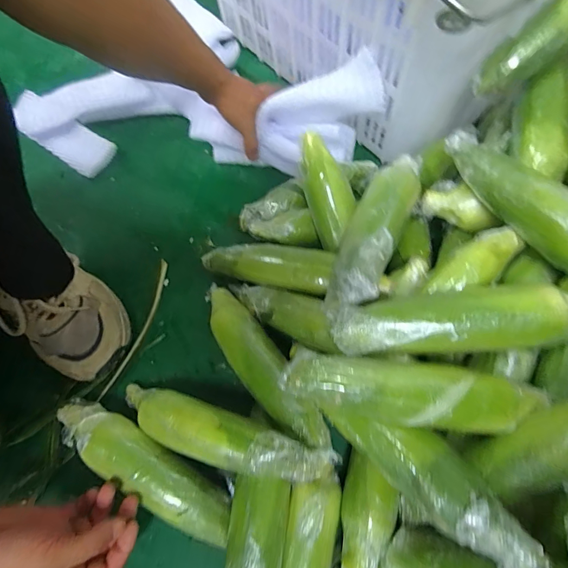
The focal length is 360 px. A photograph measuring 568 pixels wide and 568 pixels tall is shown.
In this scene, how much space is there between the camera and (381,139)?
63.1 centimetres

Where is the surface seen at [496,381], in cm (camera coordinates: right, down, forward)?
(18.4, 8.5, 31.6)

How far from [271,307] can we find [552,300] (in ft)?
0.897

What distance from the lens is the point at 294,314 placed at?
16.39 inches

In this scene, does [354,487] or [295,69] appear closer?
[354,487]

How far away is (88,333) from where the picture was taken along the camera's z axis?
0.432 meters

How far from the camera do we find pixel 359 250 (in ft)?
1.218

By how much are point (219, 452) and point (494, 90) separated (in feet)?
1.558

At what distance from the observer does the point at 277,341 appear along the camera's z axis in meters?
0.434

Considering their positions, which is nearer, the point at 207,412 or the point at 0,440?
the point at 207,412

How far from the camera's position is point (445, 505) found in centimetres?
29.0

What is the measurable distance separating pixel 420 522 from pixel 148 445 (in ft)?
0.934

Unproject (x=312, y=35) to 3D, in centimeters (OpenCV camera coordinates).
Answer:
(4.3, -37.0, 54.2)

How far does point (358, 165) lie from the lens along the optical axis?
548 millimetres

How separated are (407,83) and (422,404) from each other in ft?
1.318

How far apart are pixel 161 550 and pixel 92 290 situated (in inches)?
12.05

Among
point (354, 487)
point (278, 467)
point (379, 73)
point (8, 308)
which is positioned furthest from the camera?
point (379, 73)

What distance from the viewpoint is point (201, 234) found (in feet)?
1.812

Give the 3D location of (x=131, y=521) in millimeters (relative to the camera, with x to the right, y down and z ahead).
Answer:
(-145, 226, 348)

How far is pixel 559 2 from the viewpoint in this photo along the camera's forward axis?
0.360 metres

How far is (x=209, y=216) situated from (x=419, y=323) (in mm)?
370

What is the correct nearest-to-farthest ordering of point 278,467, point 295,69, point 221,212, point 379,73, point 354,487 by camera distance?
point 278,467 → point 354,487 → point 379,73 → point 221,212 → point 295,69

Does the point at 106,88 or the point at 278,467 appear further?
the point at 106,88
